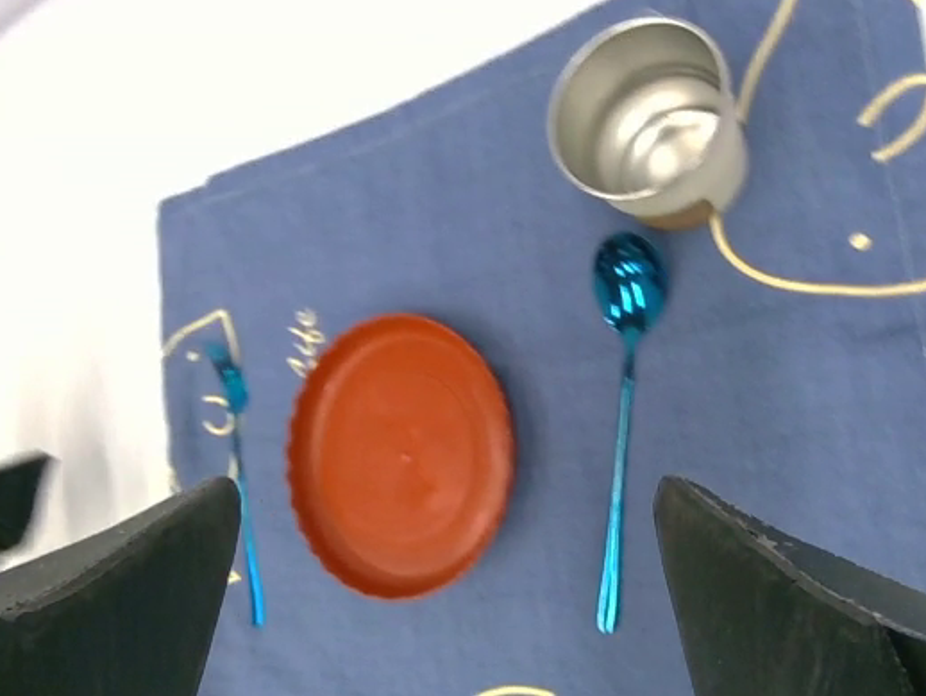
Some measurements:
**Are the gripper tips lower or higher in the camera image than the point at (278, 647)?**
higher

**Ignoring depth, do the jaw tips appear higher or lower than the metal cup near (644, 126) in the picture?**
lower

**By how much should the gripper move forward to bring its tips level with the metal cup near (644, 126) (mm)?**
about 258 millimetres

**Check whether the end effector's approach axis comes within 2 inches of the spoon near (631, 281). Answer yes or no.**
no

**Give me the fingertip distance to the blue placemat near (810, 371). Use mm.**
about 243 millimetres

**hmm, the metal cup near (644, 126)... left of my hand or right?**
right

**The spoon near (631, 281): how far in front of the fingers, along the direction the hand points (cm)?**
about 18.6 centimetres

